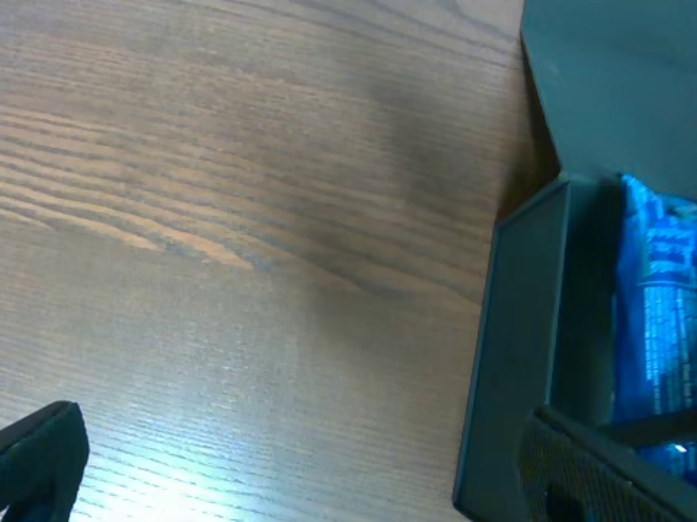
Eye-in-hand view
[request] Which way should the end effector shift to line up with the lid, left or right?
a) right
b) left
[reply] a) right
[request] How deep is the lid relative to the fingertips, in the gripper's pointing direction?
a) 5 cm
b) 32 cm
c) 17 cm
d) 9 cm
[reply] b) 32 cm
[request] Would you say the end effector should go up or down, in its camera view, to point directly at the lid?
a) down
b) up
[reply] b) up
